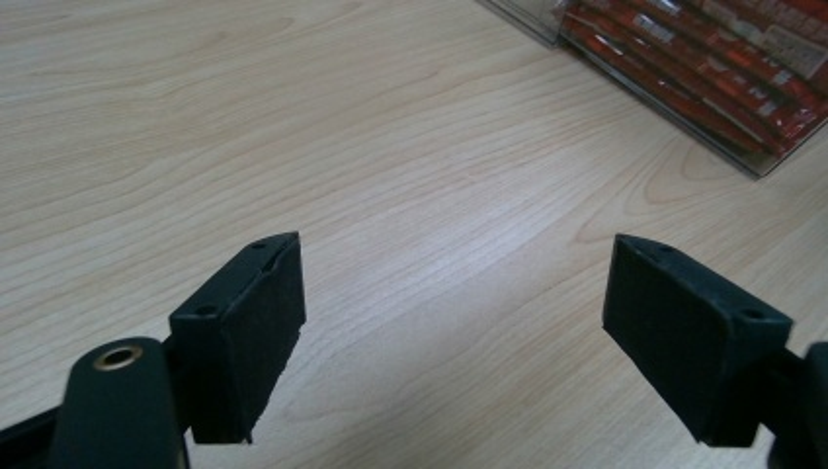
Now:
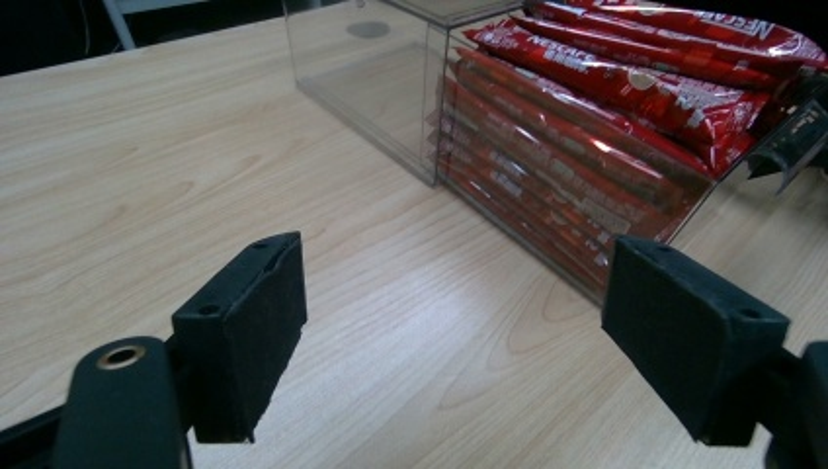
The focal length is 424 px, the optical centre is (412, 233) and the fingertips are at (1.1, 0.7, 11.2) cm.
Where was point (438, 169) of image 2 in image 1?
[561, 26]
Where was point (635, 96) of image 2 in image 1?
out of view
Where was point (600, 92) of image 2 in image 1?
out of view
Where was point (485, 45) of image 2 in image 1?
out of view
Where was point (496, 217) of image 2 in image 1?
[627, 78]
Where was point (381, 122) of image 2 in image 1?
out of view
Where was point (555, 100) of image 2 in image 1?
out of view
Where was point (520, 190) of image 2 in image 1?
[671, 34]
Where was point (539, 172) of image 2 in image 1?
[709, 3]
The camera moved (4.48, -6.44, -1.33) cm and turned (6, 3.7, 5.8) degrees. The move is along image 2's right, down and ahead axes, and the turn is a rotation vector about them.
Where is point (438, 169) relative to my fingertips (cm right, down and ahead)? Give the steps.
Same point in image 1: (561, 26)
Lens distortion: small
With the camera's turn undone = (561, 26) rotated by (-6, -3.7, -5.8) degrees = (507, 70)
Disparity in y = 70 − 169 = -99 px
Pixels from centre = 70 − 233 = -163 px
Depth = (focal length × move down − pixels from centre × move ahead) ÷ disparity = (424 × (-6.44) − (-163) × (-1.33)) ÷ (-99) = (-2730.56 − 216.79) ÷ (-99) = -2947.35 ÷ (-99) = 29.8 cm
Right of the camera = (x − centre x) × depth ÷ focal length = (438 − 412) × 29.8 ÷ 424 = 1.8 cm
Down from the camera = (y − centre y) × depth ÷ focal length = (169 − 233) × 29.8 ÷ 424 = -4.5 cm
Offset = (right, down, depth) − fingertips = (1.8, -4.5, 29.8) − (1.1, 0.7, 11.2) = (0.7, -5.2, 18.6) cm
Would closing now pinch that exact spot? no
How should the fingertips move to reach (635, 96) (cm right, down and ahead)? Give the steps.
Same point in image 1: out of view, so can't triangulate
Depth by eye ≈ 18.9 cm
Right of the camera ≈ 10.1 cm
Down from the camera ≈ -6.2 cm
Offset = (right, down, depth) − fingertips = (10.1, -6.2, 18.9) − (1.1, 0.7, 11.2) = (9.0, -6.9, 7.7) cm
Would closing now pinch that exact spot? no
